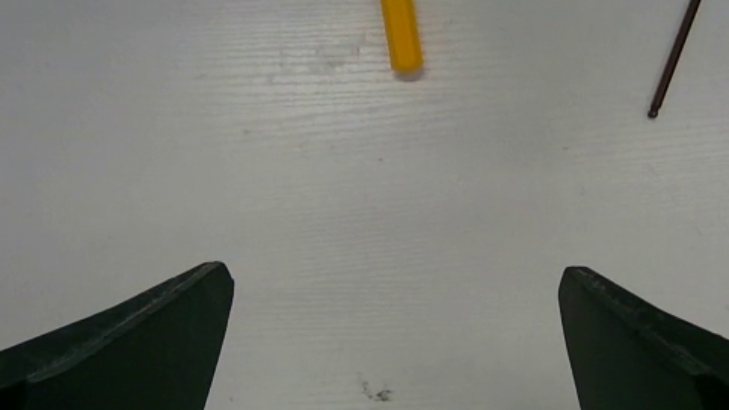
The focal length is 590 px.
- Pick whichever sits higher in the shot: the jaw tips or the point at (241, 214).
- the point at (241, 214)
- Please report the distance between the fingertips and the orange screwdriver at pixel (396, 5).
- 20.6 cm
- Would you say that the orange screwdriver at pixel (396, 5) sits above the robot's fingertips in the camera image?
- yes
